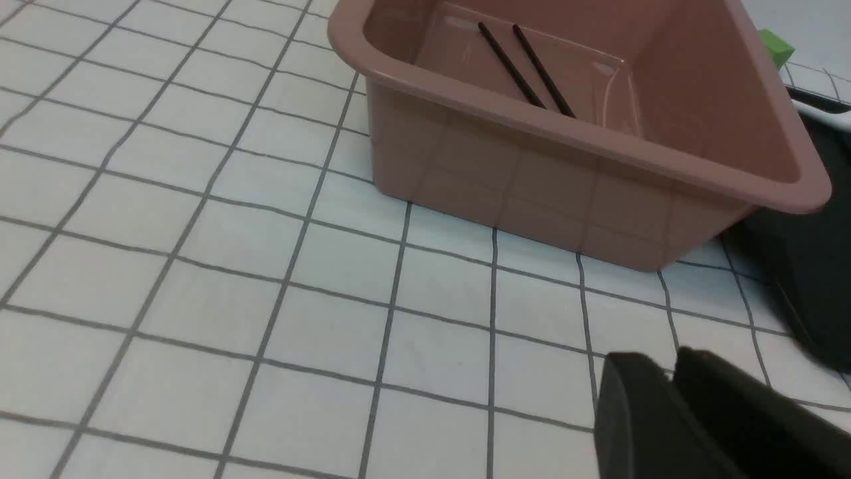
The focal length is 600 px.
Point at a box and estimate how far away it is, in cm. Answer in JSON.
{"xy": [532, 179], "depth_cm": 27.8}
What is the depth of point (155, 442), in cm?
20.4
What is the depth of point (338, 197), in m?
0.306
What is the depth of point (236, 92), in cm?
34.4
